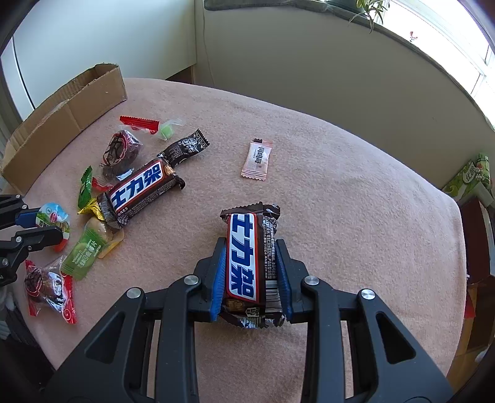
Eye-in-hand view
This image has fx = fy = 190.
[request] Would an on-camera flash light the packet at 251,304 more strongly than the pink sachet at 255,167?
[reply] Yes.
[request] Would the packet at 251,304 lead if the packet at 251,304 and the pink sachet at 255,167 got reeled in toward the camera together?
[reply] Yes.
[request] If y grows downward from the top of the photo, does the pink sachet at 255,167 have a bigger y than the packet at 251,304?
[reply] No.
